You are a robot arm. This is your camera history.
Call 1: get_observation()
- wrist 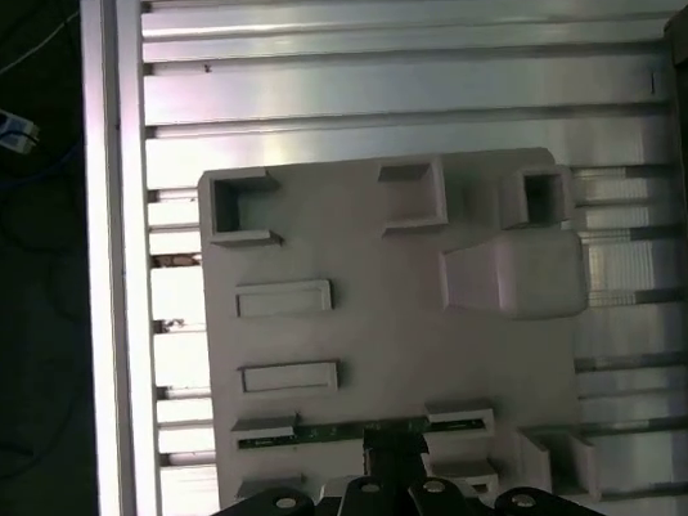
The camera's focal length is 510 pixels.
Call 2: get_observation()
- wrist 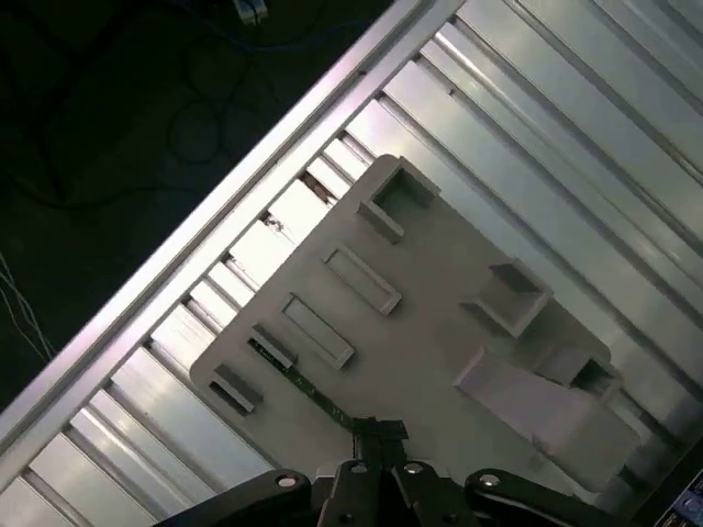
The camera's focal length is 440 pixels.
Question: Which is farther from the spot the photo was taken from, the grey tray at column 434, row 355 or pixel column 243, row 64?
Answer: Probably pixel column 243, row 64.

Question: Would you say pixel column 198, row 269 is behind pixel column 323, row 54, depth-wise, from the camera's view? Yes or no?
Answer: No.

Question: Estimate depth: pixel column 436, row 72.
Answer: Pixel column 436, row 72 sits about 31.6 cm away.

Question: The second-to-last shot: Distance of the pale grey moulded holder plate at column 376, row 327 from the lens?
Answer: Depth: 30.1 cm.

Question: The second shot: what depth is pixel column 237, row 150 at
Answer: That's 112.3 cm.

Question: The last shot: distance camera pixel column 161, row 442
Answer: Roughly 29.9 cm.

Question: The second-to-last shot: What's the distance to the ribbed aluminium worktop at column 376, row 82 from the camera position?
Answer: It's 31.6 cm away.

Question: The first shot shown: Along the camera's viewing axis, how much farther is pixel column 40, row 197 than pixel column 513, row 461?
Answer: Pixel column 40, row 197 sits 83.8 cm further back.

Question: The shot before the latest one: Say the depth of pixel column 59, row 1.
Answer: Pixel column 59, row 1 sits about 116.3 cm away.

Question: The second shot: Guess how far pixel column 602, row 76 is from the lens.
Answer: It's roughly 31.6 cm from the lens.

